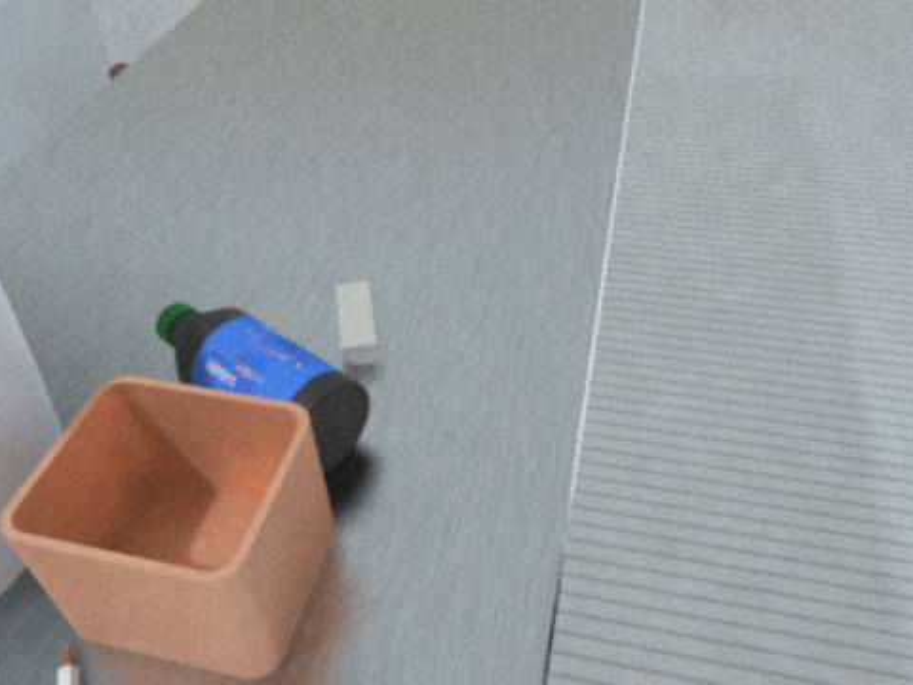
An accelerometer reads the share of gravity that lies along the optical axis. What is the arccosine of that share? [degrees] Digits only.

46

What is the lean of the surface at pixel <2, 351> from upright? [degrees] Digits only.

3

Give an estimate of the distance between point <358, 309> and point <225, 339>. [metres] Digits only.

0.114

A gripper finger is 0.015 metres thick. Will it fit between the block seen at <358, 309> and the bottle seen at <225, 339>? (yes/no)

yes

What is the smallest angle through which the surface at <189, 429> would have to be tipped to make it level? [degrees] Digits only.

90

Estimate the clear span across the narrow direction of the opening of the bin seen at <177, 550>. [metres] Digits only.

0.095

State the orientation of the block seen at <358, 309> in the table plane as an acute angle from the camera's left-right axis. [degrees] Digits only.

81

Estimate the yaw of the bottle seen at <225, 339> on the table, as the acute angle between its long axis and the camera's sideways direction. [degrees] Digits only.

40

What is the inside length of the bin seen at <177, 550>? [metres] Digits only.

0.111

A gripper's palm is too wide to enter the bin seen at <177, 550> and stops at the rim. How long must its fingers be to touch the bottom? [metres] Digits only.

0.090

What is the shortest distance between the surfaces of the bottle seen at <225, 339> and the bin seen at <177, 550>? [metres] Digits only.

0.007

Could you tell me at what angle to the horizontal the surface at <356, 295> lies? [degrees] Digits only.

0

